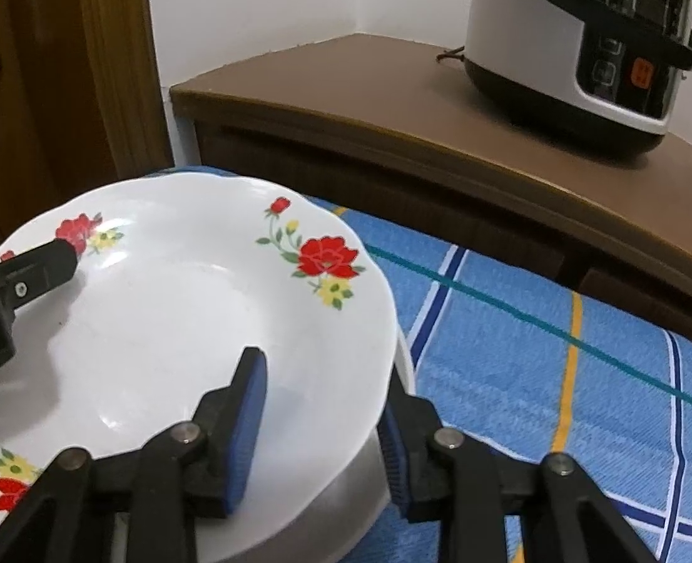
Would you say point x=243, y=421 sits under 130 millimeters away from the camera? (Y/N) Y
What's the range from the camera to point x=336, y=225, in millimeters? 153 millimeters
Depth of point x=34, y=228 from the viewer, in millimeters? 135 millimeters
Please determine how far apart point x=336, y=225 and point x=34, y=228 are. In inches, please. 5.7 inches
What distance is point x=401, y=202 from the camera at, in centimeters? 26.9 centimeters
